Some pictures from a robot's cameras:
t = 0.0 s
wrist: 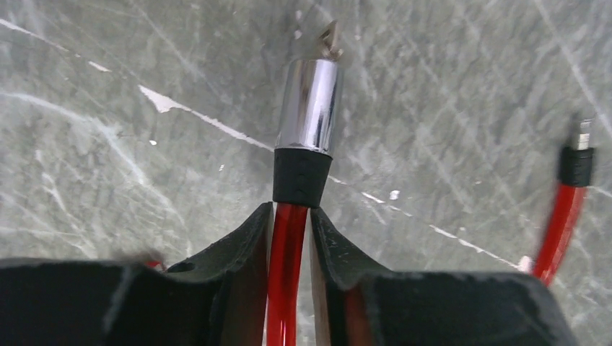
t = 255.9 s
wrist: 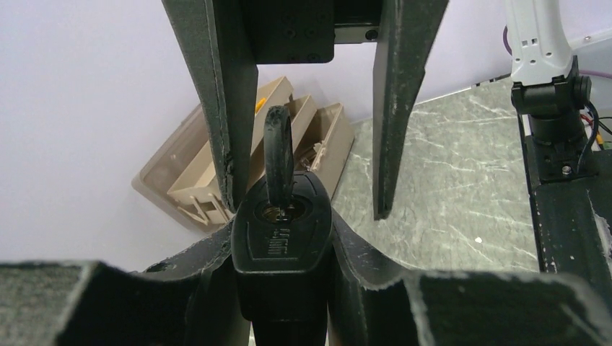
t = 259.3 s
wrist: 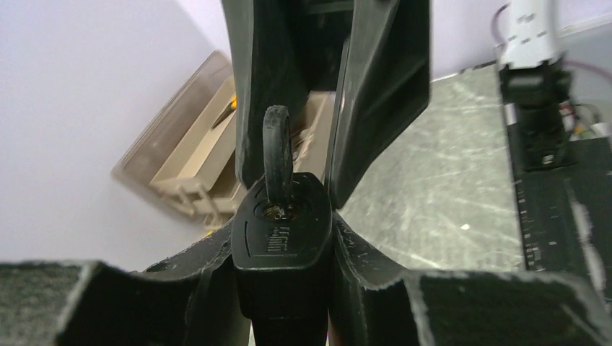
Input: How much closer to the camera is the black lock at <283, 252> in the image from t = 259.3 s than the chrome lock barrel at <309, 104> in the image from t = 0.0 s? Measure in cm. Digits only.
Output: 4.0
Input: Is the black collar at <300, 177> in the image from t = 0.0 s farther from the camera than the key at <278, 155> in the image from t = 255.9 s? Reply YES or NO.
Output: YES
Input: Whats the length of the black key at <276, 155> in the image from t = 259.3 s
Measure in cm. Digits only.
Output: 3.0
